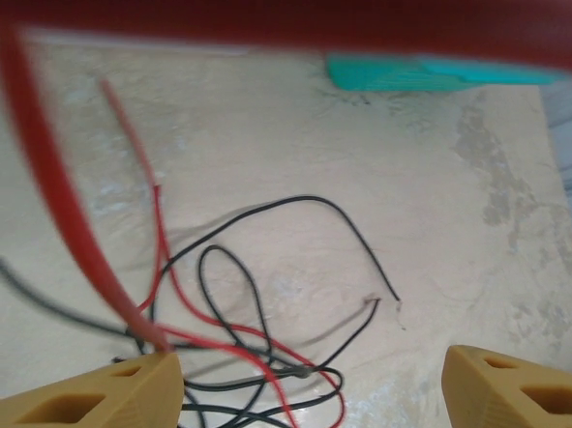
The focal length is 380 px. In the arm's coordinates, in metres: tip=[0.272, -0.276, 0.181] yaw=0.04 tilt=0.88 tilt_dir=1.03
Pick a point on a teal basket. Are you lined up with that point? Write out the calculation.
Teal basket: pixel (351, 71)
Going straight down, the gripper lands at: (158, 338)
Error right in the picture: about 0.121 m
Error up in the picture: about 0.207 m
Picture right, in the arm's axes = (cos(yaw), sin(yaw)) = (cos(0.04), sin(0.04)) = (0.999, 0.040)
Picture up, in the arm's axes = (-sin(yaw), cos(yaw)) = (-0.040, 0.999)
Move = error right * picture right + error up * picture up = 0.121 * (0.999, 0.040) + 0.207 * (-0.040, 0.999) = (0.113, 0.212) m
Target = tip + move = (0.272, -0.276) + (0.113, 0.212) = (0.385, -0.064) m
Distance to move = sqrt(0.113^2 + 0.212^2) = 0.240 m
Lined up (within 0.02 m)? 0.240 >= 0.02, so no
